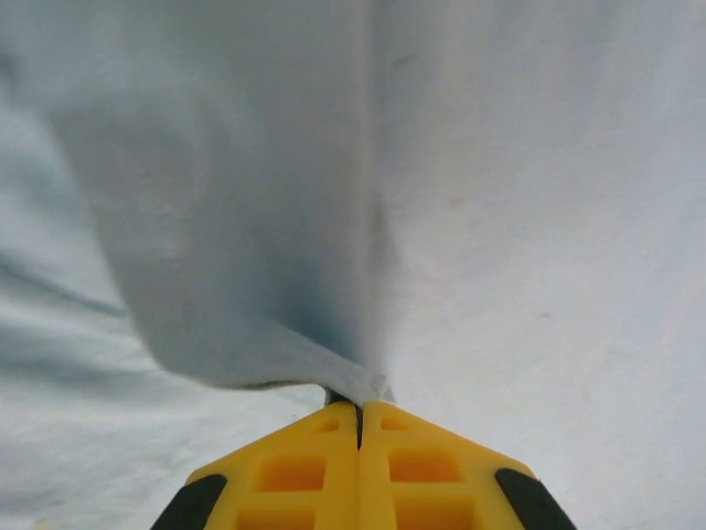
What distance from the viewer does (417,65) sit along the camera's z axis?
12.4 centimetres

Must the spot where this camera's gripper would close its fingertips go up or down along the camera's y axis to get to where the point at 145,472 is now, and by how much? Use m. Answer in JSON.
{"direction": "down", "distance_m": 0.039}

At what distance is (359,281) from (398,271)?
15 mm

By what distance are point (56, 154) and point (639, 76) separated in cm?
18.3

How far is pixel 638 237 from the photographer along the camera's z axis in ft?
0.600

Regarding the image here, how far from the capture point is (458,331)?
0.172 meters

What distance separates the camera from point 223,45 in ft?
0.353

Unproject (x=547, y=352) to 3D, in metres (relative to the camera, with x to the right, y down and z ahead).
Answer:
(0.088, 0.040, 0.195)

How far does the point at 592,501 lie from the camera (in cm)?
26.7

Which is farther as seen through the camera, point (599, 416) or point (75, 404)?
point (599, 416)

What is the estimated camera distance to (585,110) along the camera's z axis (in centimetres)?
14.9

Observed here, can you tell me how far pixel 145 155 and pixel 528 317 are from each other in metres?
0.154

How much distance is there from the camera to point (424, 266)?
15.4cm

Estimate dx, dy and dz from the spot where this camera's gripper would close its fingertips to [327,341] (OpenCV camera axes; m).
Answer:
(-0.011, -0.008, 0.056)

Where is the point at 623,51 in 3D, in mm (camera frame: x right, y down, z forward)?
(91, -71, 144)

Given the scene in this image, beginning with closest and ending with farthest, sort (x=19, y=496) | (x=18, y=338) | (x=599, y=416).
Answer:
(x=18, y=338)
(x=19, y=496)
(x=599, y=416)

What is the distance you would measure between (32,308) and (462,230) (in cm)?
13.4

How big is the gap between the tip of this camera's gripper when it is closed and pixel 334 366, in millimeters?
47

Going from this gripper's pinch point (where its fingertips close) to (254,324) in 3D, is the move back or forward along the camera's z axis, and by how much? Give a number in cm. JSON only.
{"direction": "forward", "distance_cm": 4.5}

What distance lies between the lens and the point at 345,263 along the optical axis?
5.63 inches

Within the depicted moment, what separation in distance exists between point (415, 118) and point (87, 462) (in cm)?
15.5

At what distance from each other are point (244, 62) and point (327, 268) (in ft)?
0.212

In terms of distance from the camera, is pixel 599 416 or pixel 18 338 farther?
pixel 599 416

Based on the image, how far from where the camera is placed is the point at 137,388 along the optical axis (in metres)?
0.138

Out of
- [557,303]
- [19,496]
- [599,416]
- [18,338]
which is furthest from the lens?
[599,416]

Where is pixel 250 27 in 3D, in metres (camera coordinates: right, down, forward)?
(-0.026, -0.059, 0.108)

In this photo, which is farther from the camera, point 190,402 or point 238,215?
point 190,402
